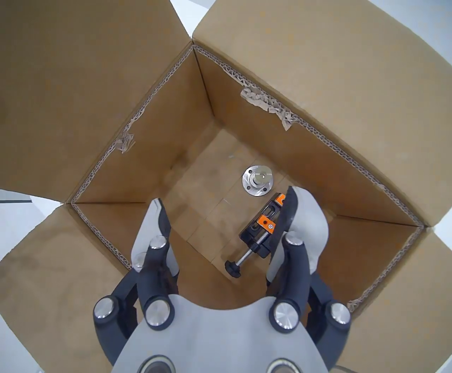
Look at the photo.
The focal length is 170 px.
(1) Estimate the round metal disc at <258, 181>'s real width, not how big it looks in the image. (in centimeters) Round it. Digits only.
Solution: 6
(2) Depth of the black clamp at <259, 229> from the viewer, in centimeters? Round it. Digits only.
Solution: 29
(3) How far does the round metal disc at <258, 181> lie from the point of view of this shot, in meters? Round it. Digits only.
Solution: 0.31
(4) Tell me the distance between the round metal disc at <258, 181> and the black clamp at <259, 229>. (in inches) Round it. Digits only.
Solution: 3
